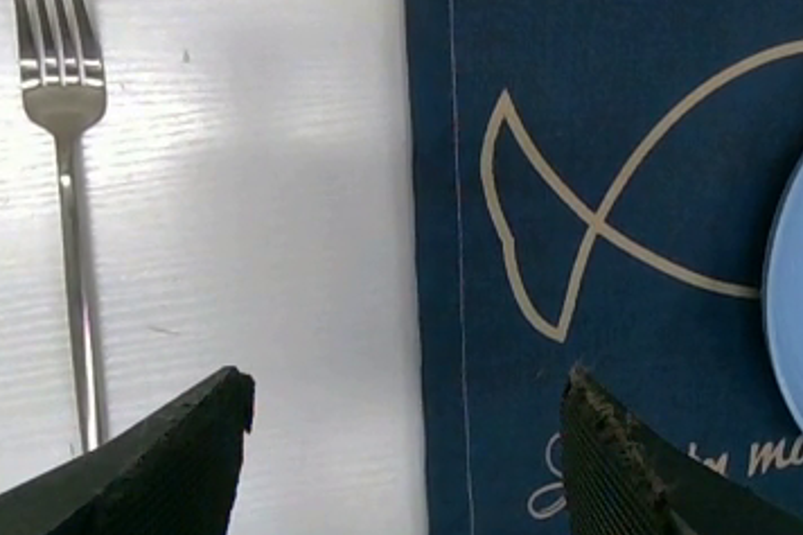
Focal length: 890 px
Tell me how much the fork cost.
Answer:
I can't tell what the fork cost from a photo.
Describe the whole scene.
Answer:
A metal fork lies on a white surface at the left, and a dark blue cloth with a beige fish outline and some writing covers the right side. The edge of a light blue round object shows at the far right. Two black gripper fingers reach in from the bottom.
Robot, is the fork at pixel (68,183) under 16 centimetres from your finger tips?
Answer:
no
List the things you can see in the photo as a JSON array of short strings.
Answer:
["fork", "dark blue cloth with a fish outline and writing", "light blue round object, partly in view", "white surface", "two black gripper fingers"]
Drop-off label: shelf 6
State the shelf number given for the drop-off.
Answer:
The drop-off is at shelf 6.
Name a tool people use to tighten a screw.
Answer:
A screwdriver
